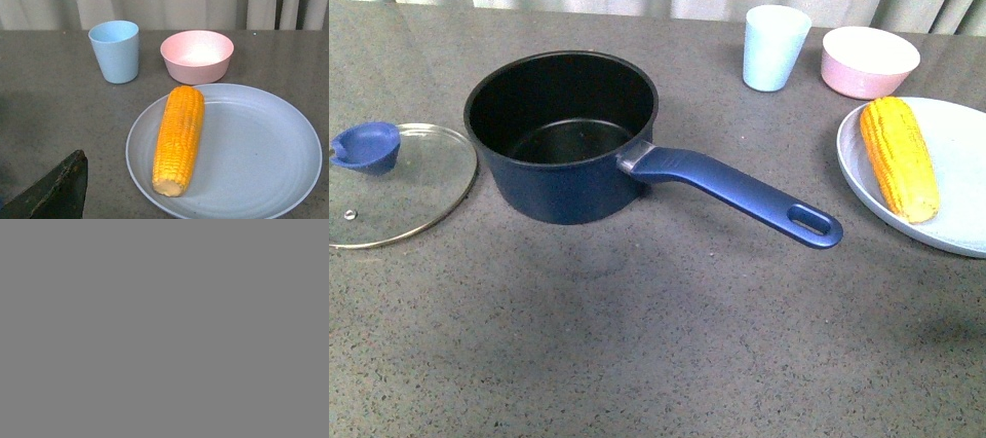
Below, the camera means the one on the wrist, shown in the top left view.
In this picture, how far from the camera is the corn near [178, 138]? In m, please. 0.376
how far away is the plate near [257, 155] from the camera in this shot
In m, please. 0.409
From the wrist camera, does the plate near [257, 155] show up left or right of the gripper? right
